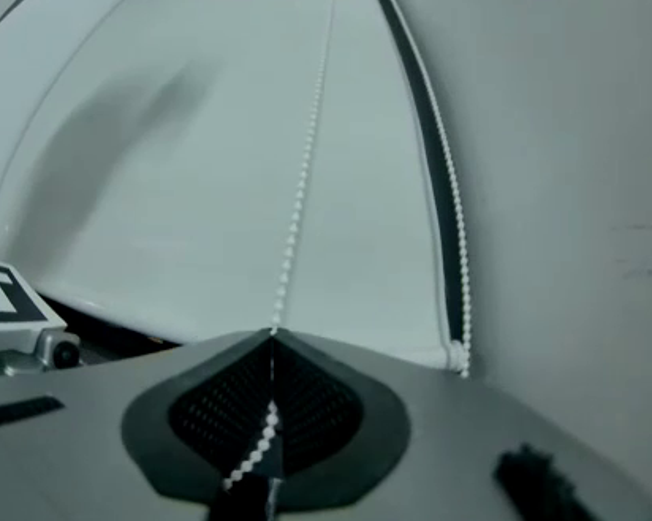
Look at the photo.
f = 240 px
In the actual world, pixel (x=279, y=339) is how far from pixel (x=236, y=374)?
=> Approximately 2.4 cm
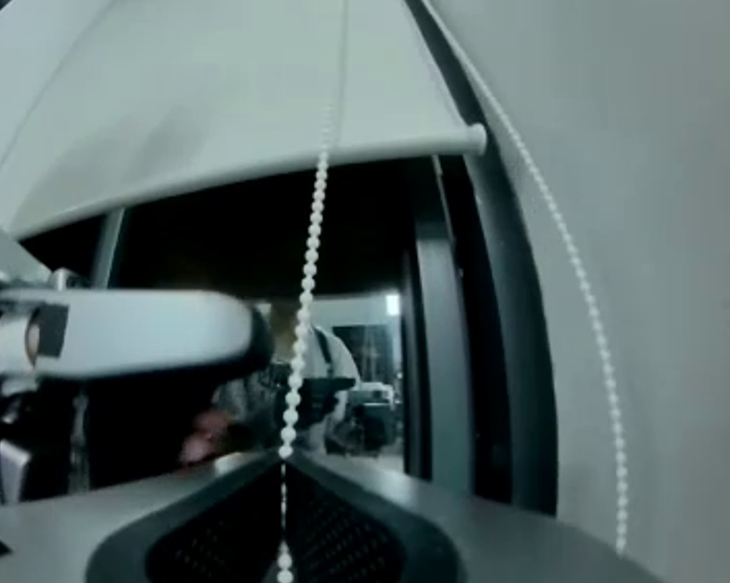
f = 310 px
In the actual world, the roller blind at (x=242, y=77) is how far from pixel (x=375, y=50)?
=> Approximately 14.8 cm
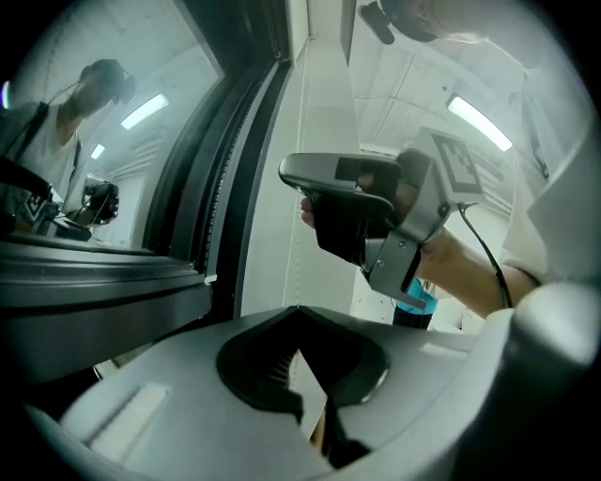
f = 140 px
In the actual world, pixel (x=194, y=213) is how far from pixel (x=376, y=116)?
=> Approximately 217.1 cm
